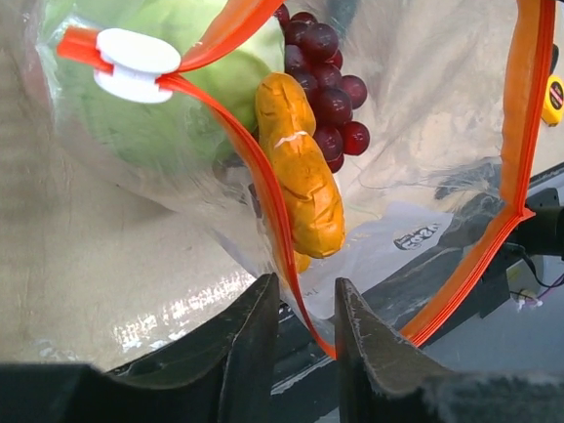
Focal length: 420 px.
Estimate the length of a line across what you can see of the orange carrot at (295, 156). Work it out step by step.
Real size: about 6.1 cm
Edges: (270, 75), (327, 256)
Size in pixels = sqrt((327 - 270)^2 + (256 - 75)^2) = 190 px
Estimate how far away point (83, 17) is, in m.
0.14
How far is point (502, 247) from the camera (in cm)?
53.1
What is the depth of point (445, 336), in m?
0.48
